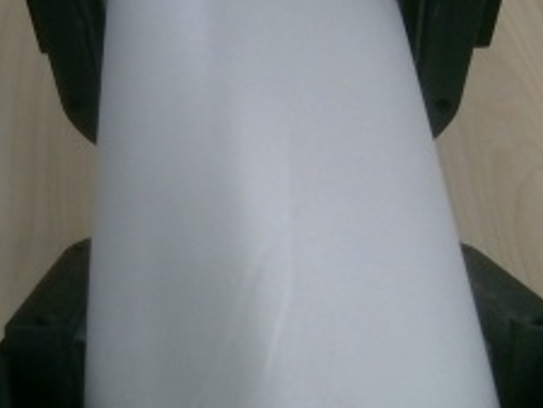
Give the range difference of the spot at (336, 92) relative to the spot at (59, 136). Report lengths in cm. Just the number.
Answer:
-9.6
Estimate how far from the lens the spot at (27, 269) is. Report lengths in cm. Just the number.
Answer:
14.5
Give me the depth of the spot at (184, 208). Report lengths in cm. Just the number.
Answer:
6.1
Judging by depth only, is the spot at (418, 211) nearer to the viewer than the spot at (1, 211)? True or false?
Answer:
true
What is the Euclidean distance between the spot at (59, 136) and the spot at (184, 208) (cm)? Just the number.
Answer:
12.3
